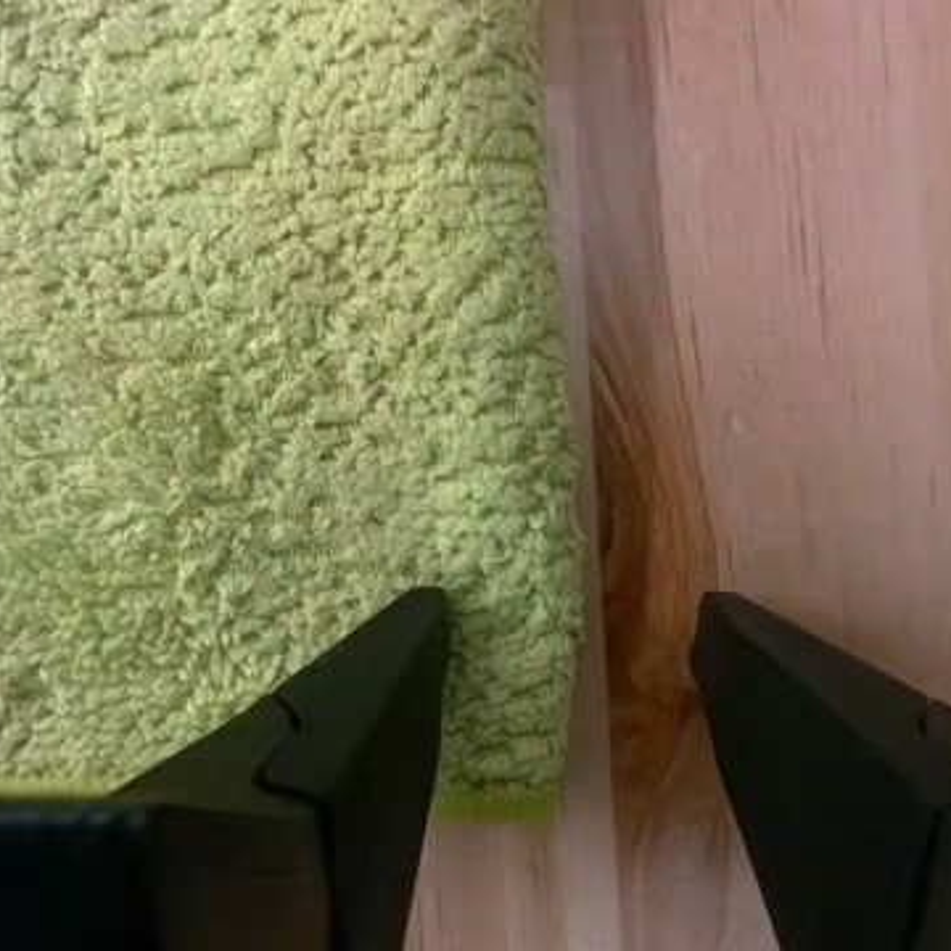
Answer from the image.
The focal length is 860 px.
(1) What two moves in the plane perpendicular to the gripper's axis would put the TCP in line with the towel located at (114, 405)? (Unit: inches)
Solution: left 2.4 in and up 1.1 in
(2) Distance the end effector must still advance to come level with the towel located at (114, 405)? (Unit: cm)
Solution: approx. 0.9 cm
